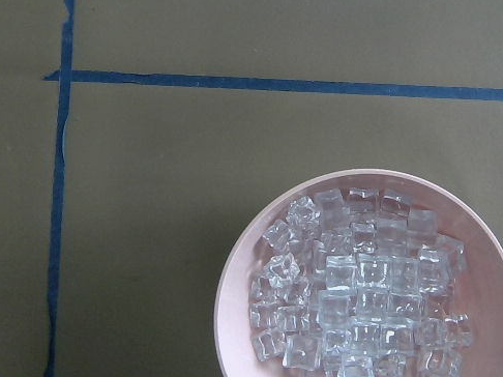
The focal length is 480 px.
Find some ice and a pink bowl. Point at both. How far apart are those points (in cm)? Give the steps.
Ice: pixel (267, 342), depth ≈ 35.9 cm
Pink bowl: pixel (489, 288), depth ≈ 34.0 cm
Gap across the image ≈ 16.6 cm
Depth gap = 35.9 − 34.0 = 1.9 cm
Total distance = √(gap across the image² + depth gap²) = √(16.6² + 1.9²) = 16.7 cm
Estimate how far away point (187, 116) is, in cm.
41.3
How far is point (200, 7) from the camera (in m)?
0.412
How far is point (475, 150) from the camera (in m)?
0.410
